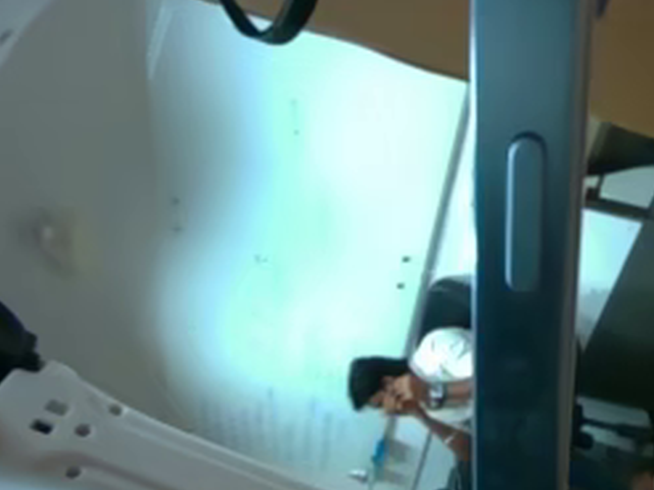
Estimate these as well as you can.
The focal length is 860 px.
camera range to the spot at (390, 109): 2816 millimeters
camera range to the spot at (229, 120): 3048 millimeters
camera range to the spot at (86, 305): 3694 millimeters
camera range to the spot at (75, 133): 3266 millimeters
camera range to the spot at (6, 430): 352 millimeters
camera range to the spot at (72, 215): 3465 millimeters
